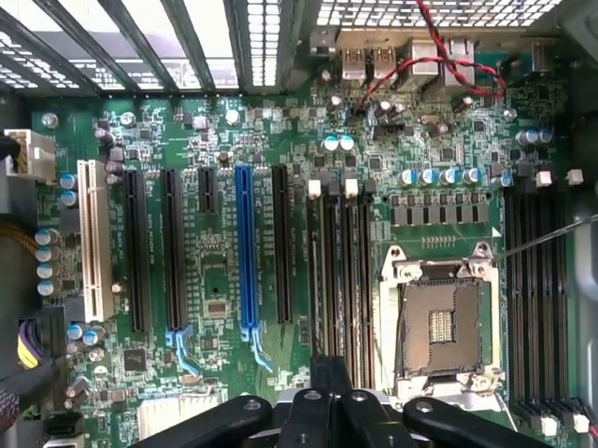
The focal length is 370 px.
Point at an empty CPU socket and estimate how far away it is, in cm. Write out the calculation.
Location: (441, 322)
Endpoints: (439, 282), (440, 375)
Size in the image = √((440 - 439)² + (375 - 282)²) = 93 px
True size ≈ 5.7 cm
Distance = focal length × true size / size in the image = 370 × 5.7 / 93 = 22.7 cm
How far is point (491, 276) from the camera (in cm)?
22.8
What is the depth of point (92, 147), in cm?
20.5
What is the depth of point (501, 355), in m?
0.230
